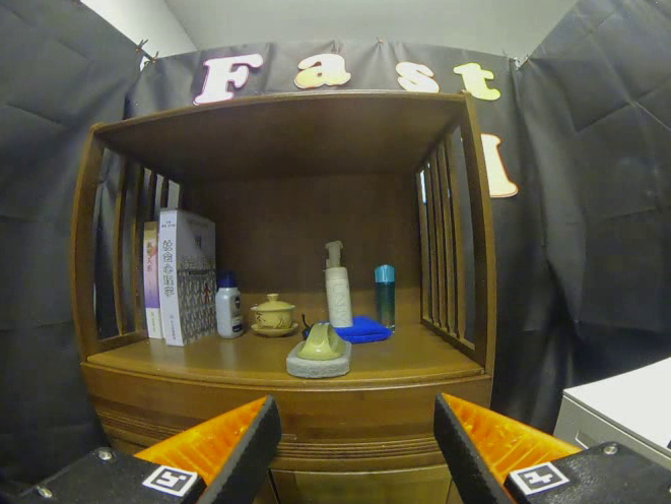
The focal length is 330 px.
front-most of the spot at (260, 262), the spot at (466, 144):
the spot at (466, 144)
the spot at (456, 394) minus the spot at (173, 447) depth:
23 cm
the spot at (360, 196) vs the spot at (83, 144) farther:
the spot at (360, 196)
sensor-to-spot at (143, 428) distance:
34 cm
